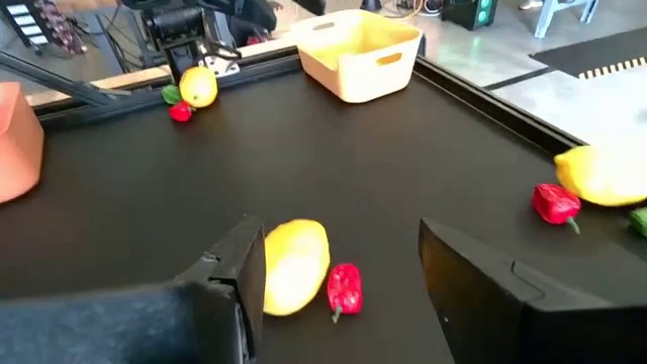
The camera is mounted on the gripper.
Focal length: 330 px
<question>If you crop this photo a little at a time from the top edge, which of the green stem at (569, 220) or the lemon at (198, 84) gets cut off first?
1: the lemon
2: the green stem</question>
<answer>1</answer>
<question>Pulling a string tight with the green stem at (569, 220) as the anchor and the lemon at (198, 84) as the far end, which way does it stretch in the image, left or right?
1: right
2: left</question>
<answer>2</answer>
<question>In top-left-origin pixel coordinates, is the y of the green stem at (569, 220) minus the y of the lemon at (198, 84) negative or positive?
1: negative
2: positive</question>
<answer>2</answer>
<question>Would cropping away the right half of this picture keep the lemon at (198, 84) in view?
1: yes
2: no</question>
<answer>1</answer>
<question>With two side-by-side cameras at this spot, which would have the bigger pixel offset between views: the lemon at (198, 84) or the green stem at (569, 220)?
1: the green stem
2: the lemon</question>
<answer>1</answer>
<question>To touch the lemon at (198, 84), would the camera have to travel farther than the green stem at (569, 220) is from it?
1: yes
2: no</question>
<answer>1</answer>
